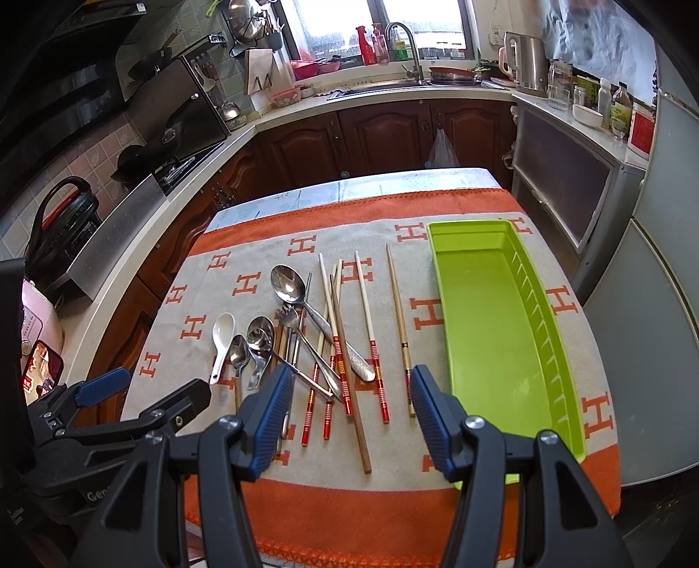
Prompt: What's the depth to the spot at [306, 205]?
Response: 51.6 cm

Prompt: Which has the larger distance to the camera, the spot at [392, 285] or the spot at [302, 235]?
Response: The spot at [302, 235]

Prompt: depth from camera for the spot at [515, 196]
Response: 97.3 cm

Prompt: Less than 200 cm from the camera: is that where the spot at [423, 152] is?
Response: Yes

Prompt: Which one's further back, the spot at [334, 199] or the spot at [570, 252]?
Response: The spot at [570, 252]

Prompt: How far is the spot at [334, 199] away from the spot at [306, 205]?
Response: 5.9 cm

